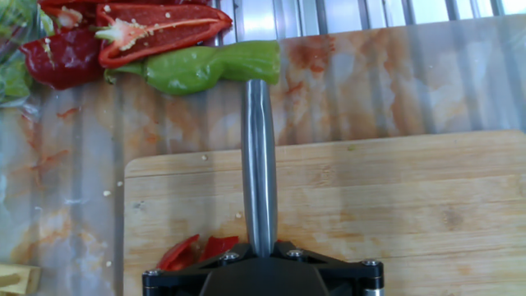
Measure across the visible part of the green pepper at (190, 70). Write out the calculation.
True size ≈ 15.2 cm
Endpoints: (107, 81), (279, 59)
Size in the image = √((279 - 107)² + (81 - 59)²) = 173 px
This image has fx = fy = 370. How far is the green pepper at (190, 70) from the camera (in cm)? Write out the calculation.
Distance from the camera = focal length × true size / size in the image = 370 × 15.2 / 173 = 32.5 cm
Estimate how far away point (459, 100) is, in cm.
33.0
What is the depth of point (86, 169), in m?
0.347
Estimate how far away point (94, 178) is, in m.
0.344
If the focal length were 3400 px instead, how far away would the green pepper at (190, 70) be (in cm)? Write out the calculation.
Distance from the camera = focal length × true size / size in the image = 3400 × 15.2 / 173 = 298.7 cm
